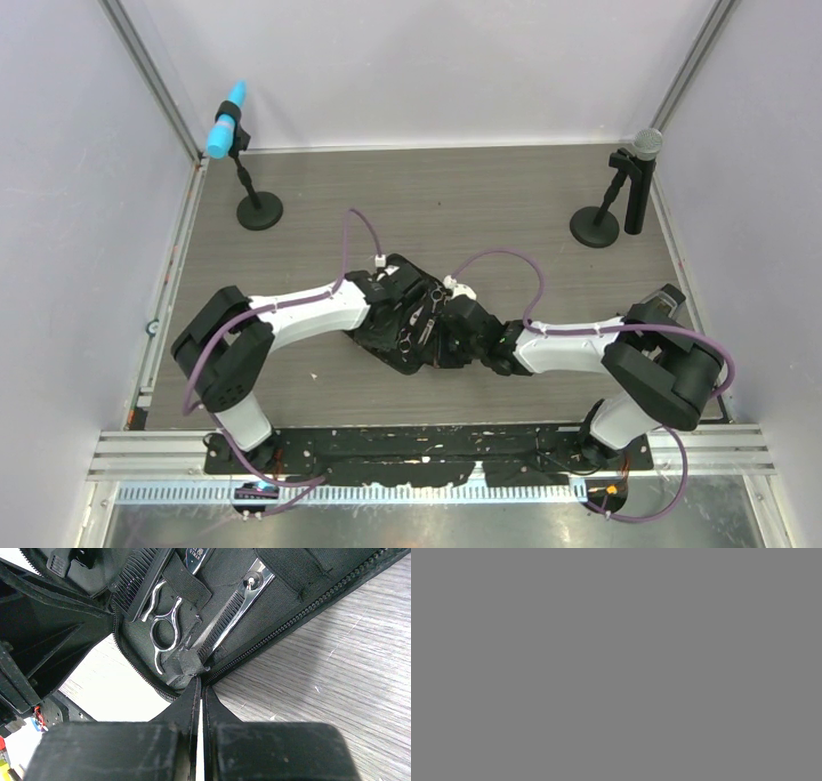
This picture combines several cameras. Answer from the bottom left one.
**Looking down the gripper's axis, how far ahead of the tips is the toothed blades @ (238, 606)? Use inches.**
0.7 inches.

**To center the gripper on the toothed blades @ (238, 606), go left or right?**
Right.

